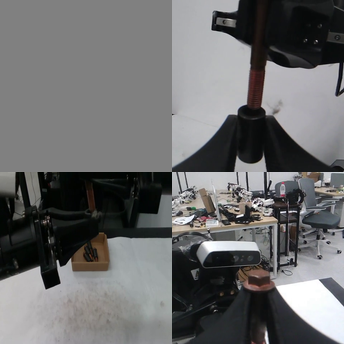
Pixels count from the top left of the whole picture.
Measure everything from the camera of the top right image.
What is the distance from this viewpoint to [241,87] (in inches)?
28.78

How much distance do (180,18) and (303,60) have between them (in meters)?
0.716

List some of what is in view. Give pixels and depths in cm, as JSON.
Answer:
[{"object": "copper bolt", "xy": [256, 89], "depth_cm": 10.1}, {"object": "upright black sleeve", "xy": [251, 139], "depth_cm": 10.5}]

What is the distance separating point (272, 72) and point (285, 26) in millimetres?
580

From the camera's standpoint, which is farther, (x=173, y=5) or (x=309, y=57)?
(x=173, y=5)

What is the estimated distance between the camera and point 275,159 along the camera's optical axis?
7.9cm

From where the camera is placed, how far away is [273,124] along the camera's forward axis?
0.102m

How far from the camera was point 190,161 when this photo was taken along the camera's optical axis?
0.216 feet

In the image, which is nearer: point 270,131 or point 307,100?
point 270,131

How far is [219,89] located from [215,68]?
91mm

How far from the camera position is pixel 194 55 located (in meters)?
0.737

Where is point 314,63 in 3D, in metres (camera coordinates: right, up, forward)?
(0.043, 0.018, 0.138)

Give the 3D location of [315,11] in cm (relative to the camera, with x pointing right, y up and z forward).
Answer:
(4.1, 5.3, 12.8)

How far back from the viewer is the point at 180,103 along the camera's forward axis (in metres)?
0.822

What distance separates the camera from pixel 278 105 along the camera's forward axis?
0.712 metres

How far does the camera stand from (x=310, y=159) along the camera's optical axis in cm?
7.2

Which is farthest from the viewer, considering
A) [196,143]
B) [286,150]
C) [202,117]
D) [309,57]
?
[202,117]

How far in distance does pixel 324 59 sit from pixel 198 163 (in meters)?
0.133
